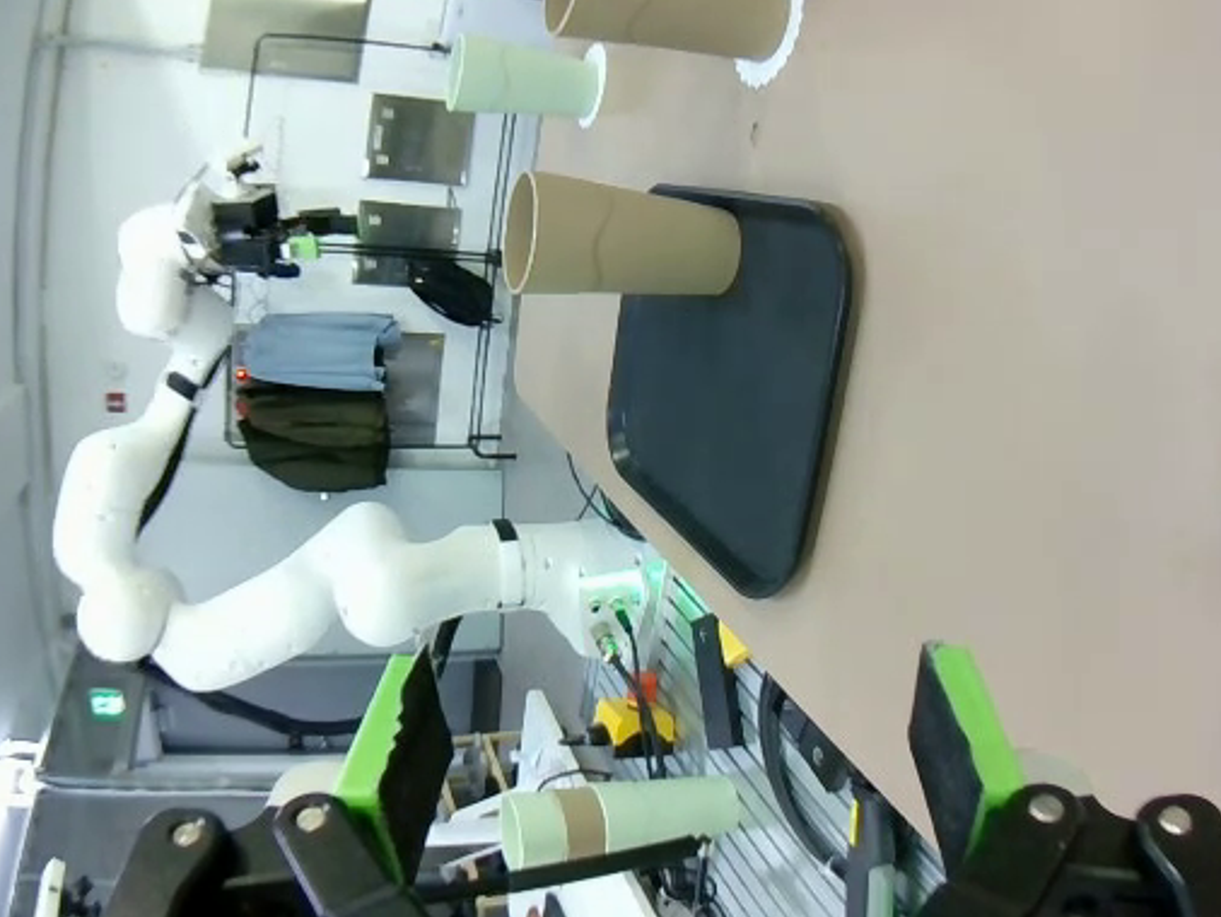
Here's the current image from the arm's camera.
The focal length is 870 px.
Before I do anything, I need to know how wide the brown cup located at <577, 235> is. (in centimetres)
7.0cm

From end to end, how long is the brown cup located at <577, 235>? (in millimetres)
169mm

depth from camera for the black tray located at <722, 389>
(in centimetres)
64.5cm

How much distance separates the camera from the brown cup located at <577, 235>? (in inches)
22.0in

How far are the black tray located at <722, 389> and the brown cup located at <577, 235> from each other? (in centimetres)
16.4cm

